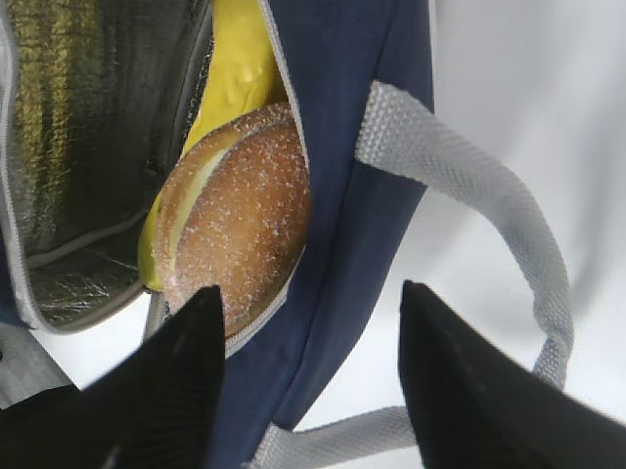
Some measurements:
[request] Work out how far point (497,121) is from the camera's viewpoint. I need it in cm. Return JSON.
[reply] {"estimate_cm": 26.5}
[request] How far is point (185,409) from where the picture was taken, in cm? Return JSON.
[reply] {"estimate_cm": 8.8}
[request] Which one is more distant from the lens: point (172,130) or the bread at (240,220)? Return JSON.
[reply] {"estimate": "point (172,130)"}
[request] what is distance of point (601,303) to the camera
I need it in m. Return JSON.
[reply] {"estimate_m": 0.239}
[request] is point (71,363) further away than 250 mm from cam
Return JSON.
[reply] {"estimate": true}
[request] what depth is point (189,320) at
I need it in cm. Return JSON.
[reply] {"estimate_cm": 9.7}
